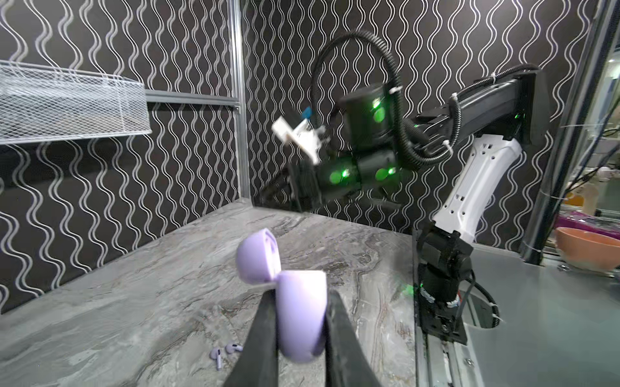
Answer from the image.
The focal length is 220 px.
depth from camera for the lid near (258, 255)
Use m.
0.089
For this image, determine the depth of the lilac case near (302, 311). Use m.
0.076
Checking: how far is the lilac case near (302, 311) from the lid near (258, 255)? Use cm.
2.6
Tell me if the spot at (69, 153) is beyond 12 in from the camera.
Yes
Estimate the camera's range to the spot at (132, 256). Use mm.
581
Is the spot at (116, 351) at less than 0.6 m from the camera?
Yes
